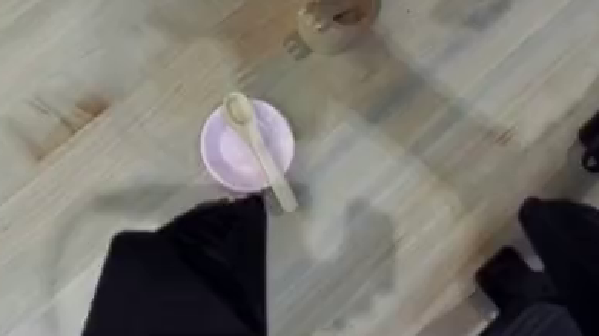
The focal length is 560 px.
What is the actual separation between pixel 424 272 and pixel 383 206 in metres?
0.069

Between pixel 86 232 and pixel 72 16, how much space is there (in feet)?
0.597

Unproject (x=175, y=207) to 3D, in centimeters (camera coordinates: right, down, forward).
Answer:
(-10.3, 3.3, 46.1)

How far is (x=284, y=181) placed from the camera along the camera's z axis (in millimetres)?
463

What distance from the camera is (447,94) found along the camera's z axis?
0.522m

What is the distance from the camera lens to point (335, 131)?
1.630 feet

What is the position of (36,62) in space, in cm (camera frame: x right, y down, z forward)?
(-21.8, -8.8, 45.1)

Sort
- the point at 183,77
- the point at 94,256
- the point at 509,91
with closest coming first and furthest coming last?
the point at 94,256 < the point at 183,77 < the point at 509,91

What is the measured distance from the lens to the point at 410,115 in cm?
51.3

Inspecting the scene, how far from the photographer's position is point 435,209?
1.671 feet

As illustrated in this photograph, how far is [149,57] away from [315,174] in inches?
6.85

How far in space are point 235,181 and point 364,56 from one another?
0.165 meters

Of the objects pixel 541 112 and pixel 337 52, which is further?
pixel 541 112

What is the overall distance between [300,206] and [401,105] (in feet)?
0.432

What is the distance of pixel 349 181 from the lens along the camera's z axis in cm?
49.5

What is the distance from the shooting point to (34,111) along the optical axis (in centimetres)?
44.7

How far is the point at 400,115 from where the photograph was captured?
51.1 cm

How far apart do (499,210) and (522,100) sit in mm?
107

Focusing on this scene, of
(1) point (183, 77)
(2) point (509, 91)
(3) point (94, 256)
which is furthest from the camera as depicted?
(2) point (509, 91)

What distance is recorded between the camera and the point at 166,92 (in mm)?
470

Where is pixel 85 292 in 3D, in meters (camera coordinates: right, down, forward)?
(-0.173, 0.100, 0.441)

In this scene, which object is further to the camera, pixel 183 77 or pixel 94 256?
pixel 183 77

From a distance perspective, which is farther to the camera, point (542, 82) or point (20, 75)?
point (542, 82)
